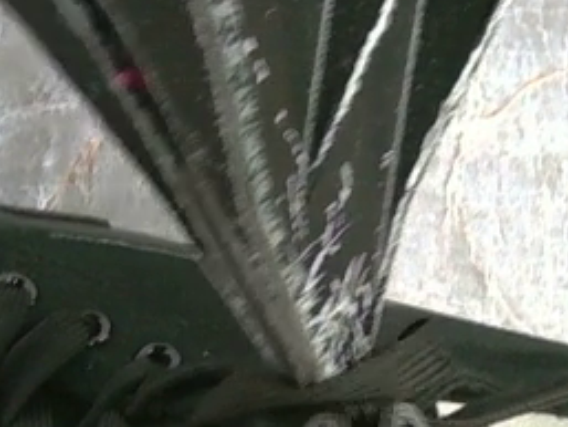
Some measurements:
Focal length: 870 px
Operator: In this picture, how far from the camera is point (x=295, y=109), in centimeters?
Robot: 10.4
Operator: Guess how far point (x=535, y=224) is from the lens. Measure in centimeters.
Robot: 24.9
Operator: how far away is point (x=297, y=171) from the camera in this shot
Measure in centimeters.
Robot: 10.9
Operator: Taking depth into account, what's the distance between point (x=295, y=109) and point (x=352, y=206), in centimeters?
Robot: 2.2
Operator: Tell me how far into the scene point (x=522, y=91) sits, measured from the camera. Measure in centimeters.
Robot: 26.6
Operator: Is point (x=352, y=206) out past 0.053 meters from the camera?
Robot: yep
